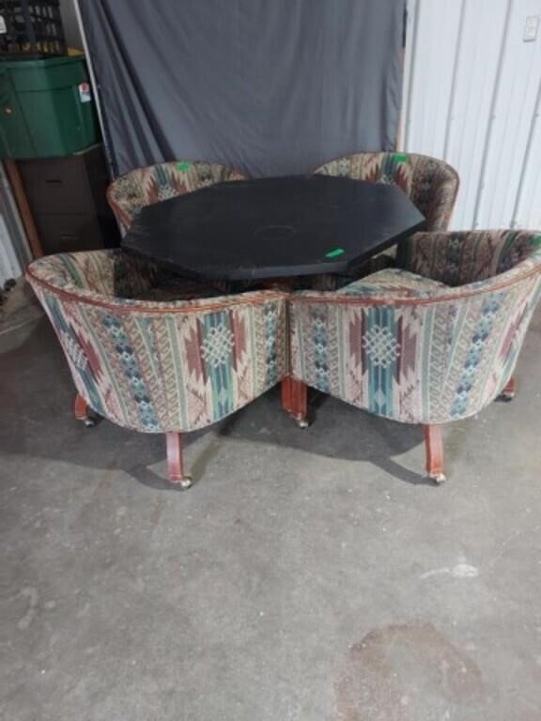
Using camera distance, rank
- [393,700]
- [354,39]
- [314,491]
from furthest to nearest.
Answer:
[354,39] → [314,491] → [393,700]

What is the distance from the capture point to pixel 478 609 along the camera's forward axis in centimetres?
129

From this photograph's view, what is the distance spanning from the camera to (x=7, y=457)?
1.83 meters

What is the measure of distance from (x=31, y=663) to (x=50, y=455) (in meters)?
0.75

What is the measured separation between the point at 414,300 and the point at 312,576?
0.79m

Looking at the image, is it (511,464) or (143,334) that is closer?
(143,334)

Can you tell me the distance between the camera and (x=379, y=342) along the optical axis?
1401 mm

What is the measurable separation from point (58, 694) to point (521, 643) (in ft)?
3.55

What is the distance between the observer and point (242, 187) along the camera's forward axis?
228 cm

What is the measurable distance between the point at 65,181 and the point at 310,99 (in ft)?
4.42

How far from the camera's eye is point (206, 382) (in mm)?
1493

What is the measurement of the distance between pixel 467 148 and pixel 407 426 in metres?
1.70

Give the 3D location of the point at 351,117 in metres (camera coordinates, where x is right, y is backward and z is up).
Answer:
(0.41, -2.56, 1.22)

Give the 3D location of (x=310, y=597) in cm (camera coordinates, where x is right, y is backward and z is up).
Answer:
(10, -134, -62)

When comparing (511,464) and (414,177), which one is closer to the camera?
(511,464)

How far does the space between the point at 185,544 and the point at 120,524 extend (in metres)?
0.22

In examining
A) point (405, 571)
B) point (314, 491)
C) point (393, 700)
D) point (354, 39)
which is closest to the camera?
point (393, 700)

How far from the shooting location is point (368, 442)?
183 centimetres

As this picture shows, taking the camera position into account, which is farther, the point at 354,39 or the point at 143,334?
the point at 354,39

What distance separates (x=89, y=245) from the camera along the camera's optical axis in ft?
9.48

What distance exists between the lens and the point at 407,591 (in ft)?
4.40

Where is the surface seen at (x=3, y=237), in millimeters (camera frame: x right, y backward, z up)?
(-1501, -2871, 688)

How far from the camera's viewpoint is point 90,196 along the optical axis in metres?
2.73
